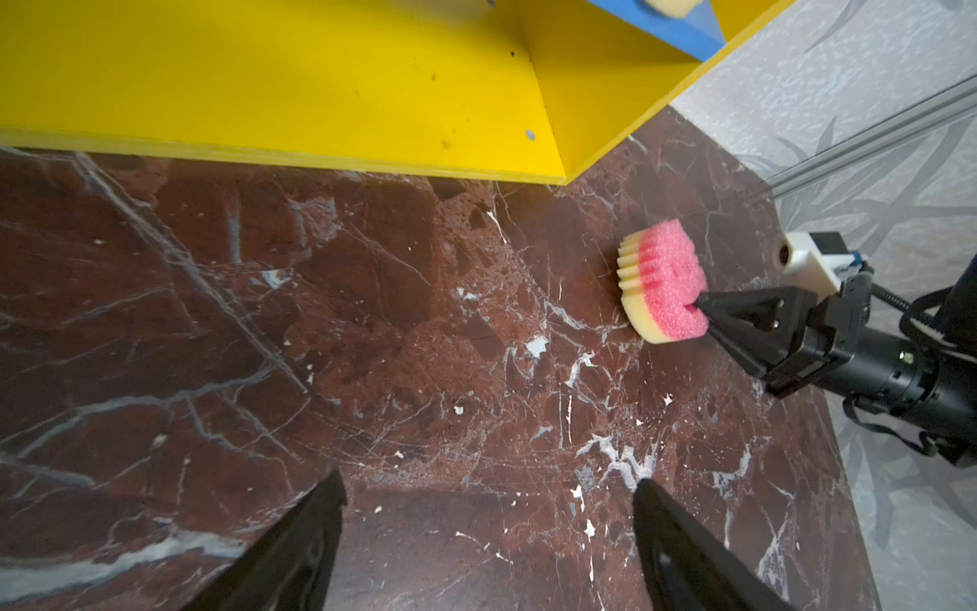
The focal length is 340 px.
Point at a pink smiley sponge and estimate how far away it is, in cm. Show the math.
Position in the image: (663, 278)
Endpoints: (652, 227), (672, 341)
Span in pixels = √((672 - 652)² + (341 - 227)²) = 116 px
Real span ≈ 9.9 cm
Depth = focal length × real span / span in pixels = 340 × 9.9 / 116 = 29.0 cm
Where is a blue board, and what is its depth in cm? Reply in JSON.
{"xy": [693, 34], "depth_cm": 18.5}
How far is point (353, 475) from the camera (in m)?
0.174
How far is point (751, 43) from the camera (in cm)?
46.0
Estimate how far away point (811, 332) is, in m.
0.264
